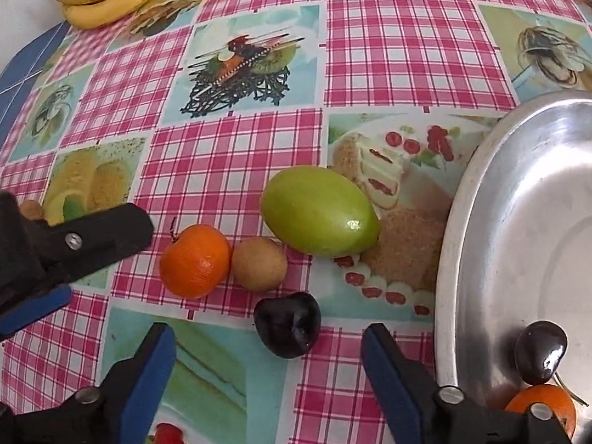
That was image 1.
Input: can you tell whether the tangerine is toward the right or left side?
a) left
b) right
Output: a
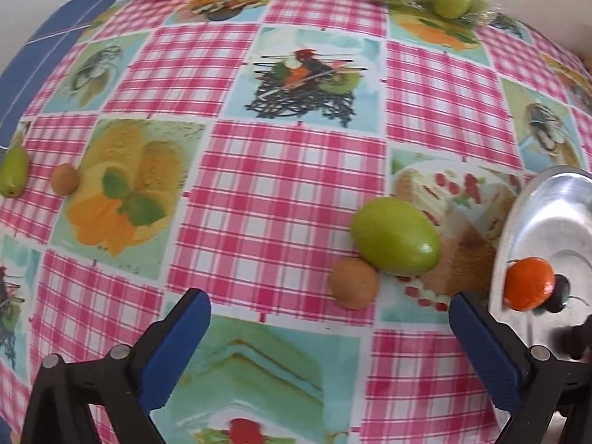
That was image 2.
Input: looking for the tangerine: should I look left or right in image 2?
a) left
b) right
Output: b
